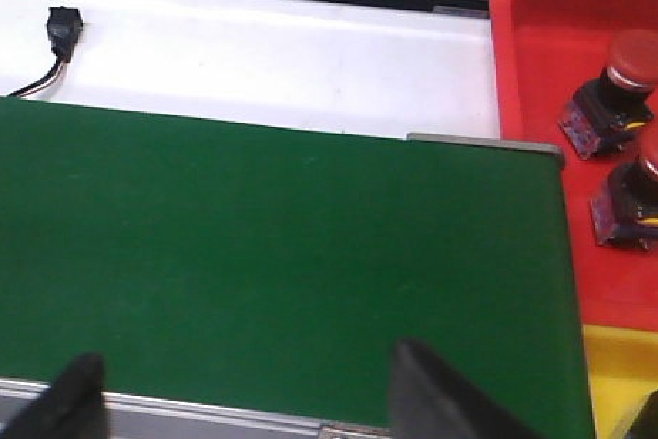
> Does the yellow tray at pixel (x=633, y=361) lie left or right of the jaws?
Right for the yellow tray at pixel (x=633, y=361).
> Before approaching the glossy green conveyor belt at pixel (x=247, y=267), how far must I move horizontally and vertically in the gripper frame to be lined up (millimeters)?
Shift 2 mm left and 66 mm down.
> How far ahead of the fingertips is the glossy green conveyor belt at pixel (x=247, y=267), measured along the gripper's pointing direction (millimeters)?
About 191 mm, forward only.
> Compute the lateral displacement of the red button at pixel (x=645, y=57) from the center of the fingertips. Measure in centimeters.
Looks like 20.8 cm right.
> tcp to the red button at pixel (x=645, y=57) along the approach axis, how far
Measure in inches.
Around 11.1 in to go.
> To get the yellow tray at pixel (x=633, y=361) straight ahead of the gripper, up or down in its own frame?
The gripper should go down.
